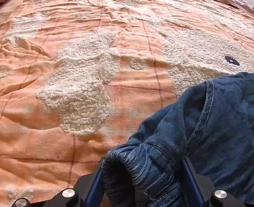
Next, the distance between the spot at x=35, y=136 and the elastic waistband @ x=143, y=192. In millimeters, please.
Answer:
Around 98 millimeters.
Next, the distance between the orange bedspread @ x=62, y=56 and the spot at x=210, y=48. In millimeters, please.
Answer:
Around 235 millimeters.
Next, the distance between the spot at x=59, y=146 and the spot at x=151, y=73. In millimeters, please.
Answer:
Around 123 millimeters.
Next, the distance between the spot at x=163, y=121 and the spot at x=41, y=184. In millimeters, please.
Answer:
Around 104 millimeters.
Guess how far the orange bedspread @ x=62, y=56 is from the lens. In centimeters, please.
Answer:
Roughly 19.5 centimeters from the viewpoint.
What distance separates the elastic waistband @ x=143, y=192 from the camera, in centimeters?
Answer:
I'd estimate 8.9 centimeters.
